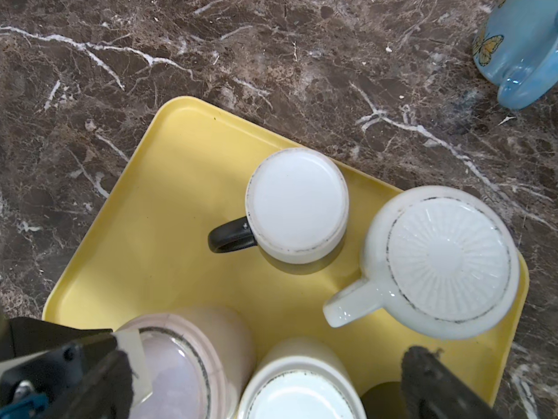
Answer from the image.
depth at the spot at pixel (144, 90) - 35 cm
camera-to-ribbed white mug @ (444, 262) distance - 20 cm
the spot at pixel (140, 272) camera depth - 30 cm
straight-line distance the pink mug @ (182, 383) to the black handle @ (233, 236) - 10 cm
